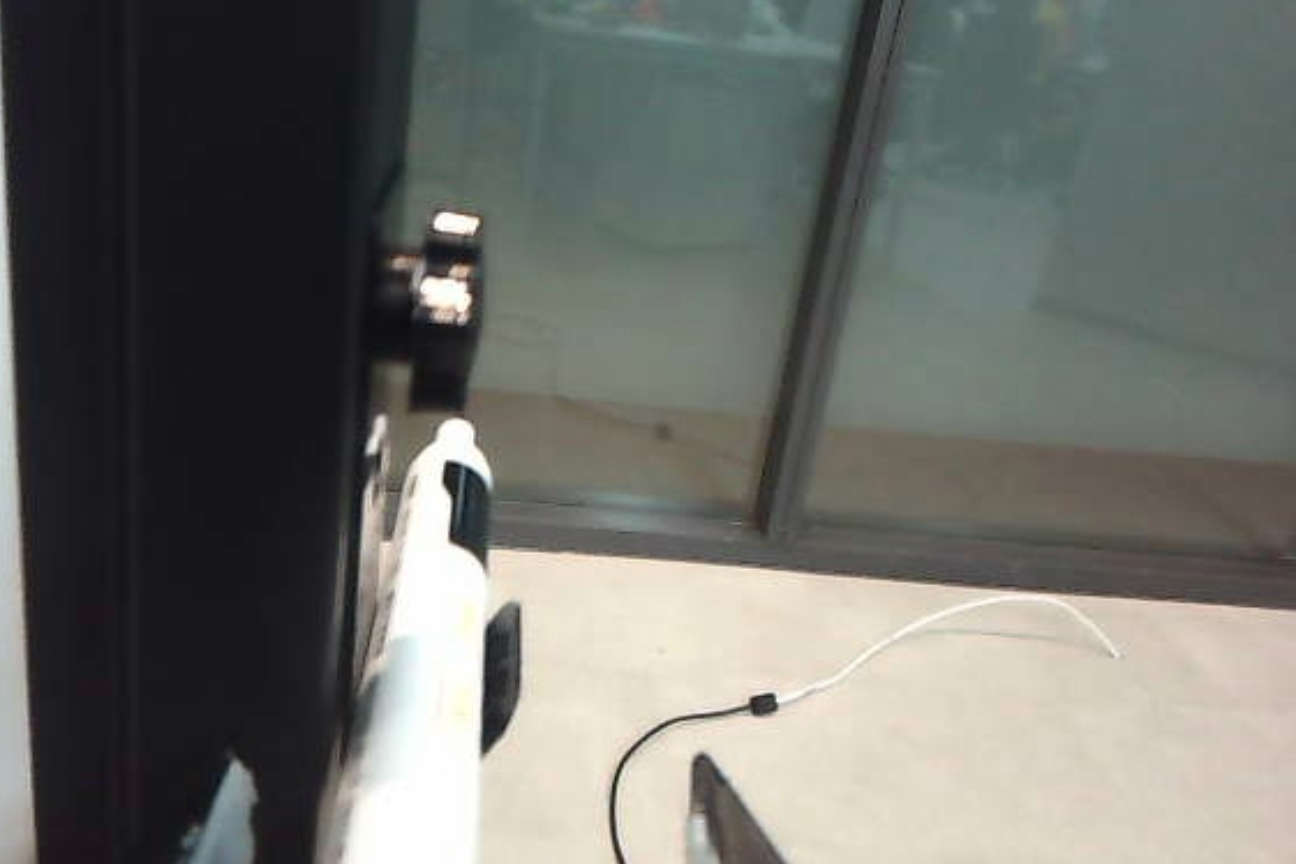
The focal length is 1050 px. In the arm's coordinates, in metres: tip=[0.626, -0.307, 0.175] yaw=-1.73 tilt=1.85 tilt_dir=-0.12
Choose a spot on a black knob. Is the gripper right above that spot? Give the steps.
Black knob: pixel (430, 289)
Going straight down, the gripper lands at: (460, 862)
Error right in the picture ≈ -0.010 m
Error up in the picture ≈ 0.021 m
Picture right, in the arm's axes = (cos(yaw), sin(yaw)) = (cos(-1.73), sin(-1.73)) = (-0.159, -0.987)
Picture up, in the arm's axes = (-sin(yaw), cos(yaw)) = (0.987, -0.159)
Move = error right * picture right + error up * picture up = -0.010 * (-0.159, -0.987) + 0.021 * (0.987, -0.159) = (0.022, 0.007) m
Target = tip + move = (0.626, -0.307) + (0.022, 0.007) = (0.648, -0.300) m
Distance to move = sqrt(0.022^2 + 0.007^2) = 0.023 m
Lined up (within 0.02 m)? 0.023 >= 0.02, so no
